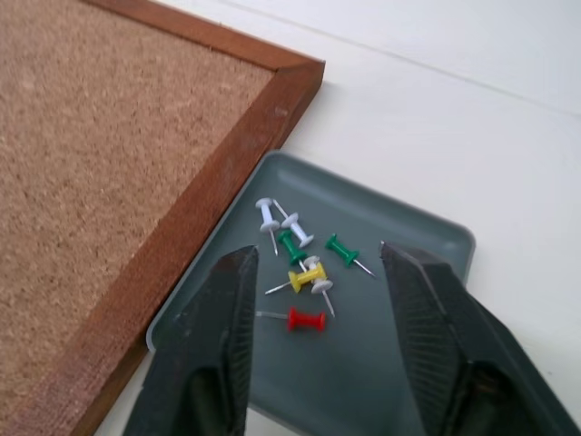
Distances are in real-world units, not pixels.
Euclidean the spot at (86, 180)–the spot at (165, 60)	76 mm
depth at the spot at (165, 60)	175 mm
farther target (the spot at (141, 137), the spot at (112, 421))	The spot at (141, 137)
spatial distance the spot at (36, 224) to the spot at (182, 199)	52 mm
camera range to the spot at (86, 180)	138 mm
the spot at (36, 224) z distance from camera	127 mm
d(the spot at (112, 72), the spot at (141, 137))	45 mm
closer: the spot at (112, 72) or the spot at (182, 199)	The spot at (182, 199)
